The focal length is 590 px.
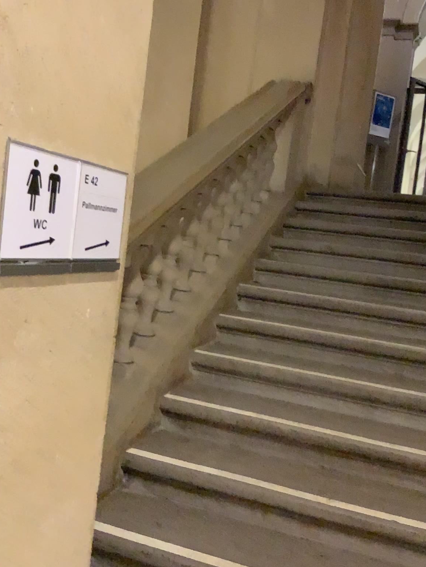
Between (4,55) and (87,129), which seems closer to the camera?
(4,55)

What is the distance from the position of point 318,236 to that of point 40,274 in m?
3.29

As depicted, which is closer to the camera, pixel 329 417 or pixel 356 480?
pixel 356 480

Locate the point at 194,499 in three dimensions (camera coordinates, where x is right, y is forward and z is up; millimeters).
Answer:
(-71, 2339, -848)

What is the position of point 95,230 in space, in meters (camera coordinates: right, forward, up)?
(-0.26, 1.34, 0.12)

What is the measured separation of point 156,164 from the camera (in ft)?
9.72

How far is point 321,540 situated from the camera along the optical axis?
7.06 feet

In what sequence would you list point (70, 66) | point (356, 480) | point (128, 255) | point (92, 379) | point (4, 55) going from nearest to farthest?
point (4, 55)
point (70, 66)
point (92, 379)
point (356, 480)
point (128, 255)

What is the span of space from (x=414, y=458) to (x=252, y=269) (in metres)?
1.81

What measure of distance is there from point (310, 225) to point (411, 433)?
2.23m

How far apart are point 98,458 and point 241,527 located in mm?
913

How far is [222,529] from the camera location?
7.13 ft

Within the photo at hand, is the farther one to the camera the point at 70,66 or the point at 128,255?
the point at 128,255

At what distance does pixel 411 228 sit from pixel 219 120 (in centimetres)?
160

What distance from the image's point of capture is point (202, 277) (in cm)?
341

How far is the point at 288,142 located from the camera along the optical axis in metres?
4.86

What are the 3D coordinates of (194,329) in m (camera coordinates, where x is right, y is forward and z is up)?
(-0.10, 3.10, -0.24)

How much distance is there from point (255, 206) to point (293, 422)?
197 cm

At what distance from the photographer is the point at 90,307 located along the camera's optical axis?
1.39 m

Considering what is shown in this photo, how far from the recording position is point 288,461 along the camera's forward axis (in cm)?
246

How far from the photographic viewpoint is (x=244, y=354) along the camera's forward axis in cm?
307

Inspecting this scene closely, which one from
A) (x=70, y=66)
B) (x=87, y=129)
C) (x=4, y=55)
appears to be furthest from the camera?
(x=87, y=129)

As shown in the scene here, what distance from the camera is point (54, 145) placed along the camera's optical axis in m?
1.16
